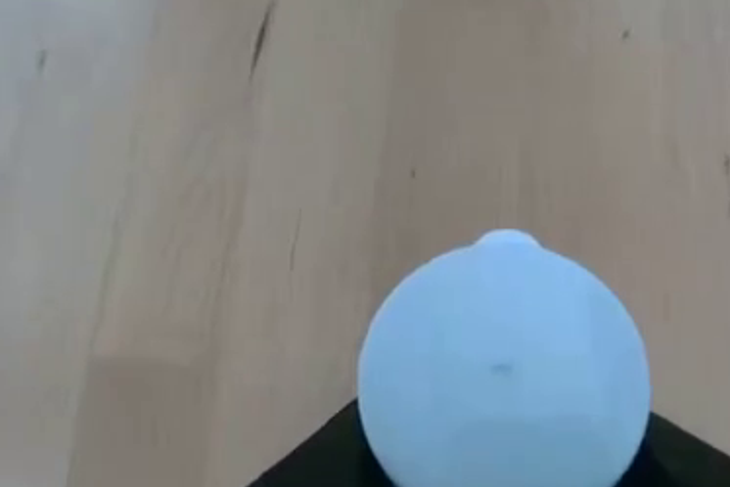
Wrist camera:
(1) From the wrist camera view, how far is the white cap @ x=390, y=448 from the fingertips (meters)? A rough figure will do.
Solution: 0.03 m away.
